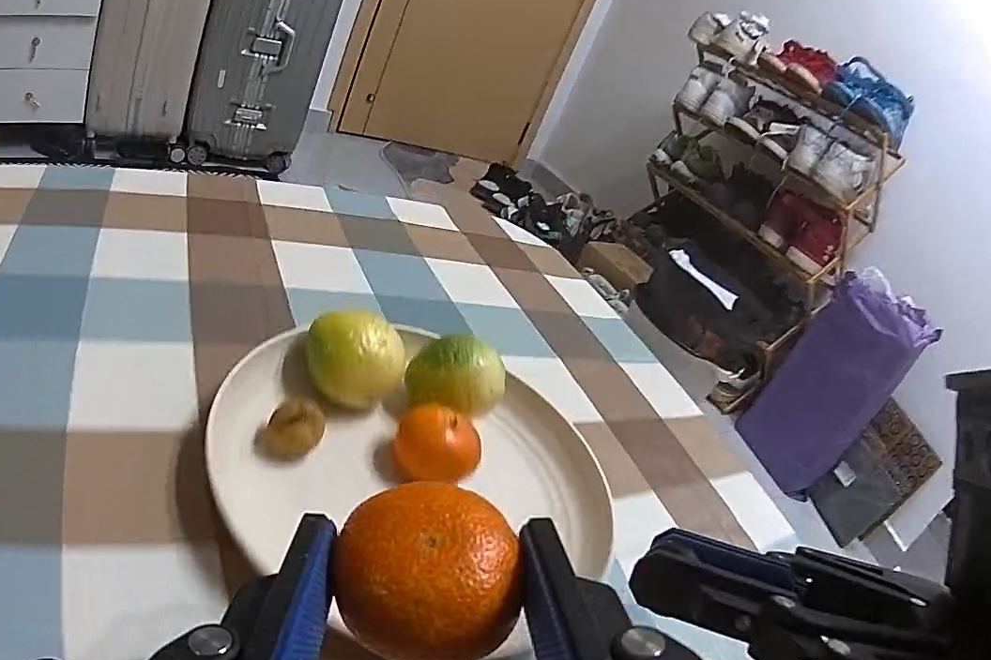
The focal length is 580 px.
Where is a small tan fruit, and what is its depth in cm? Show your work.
Location: (294, 426)
Edges: (279, 456), (311, 399)
Size in the image = √((311 - 279)² + (456 - 399)²) = 65 px
Physical size ≈ 3.0 cm
Depth = focal length × physical size / size in the image = 580 × 3.0 / 65 = 26.8 cm
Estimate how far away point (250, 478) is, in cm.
24.2
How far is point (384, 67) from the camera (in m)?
2.041
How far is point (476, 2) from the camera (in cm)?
195.1
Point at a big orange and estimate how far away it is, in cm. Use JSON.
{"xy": [424, 557], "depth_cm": 10.7}
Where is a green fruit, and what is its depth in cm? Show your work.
Location: (357, 354)
Edges: (306, 360), (404, 360)
Size in the image = 404 - 306 = 98 px
Physical size ≈ 4.9 cm
Depth = focal length × physical size / size in the image = 580 × 4.9 / 98 = 29.0 cm
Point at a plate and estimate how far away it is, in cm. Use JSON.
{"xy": [539, 468], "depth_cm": 31.6}
